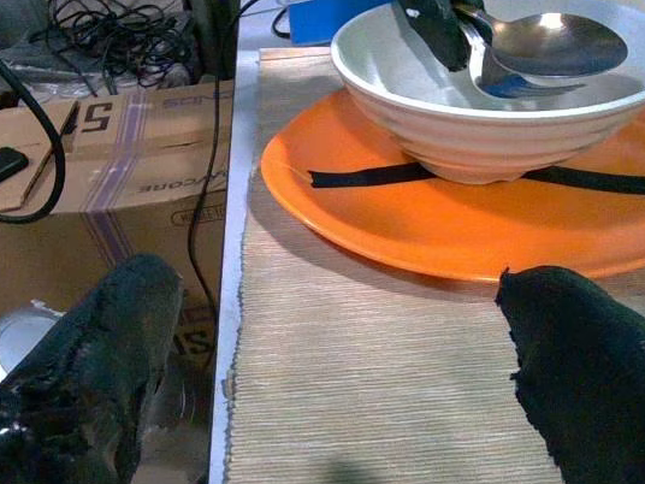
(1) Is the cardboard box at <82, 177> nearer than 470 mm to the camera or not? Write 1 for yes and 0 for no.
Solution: 0
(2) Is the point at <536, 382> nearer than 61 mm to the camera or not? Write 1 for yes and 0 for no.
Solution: 0
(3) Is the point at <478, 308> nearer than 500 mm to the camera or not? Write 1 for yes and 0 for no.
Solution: 1
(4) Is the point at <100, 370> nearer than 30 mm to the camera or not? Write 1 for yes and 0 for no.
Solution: 0
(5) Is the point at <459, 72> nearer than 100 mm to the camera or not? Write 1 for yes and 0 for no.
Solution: 0
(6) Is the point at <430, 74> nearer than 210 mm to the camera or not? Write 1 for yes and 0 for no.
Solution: 0
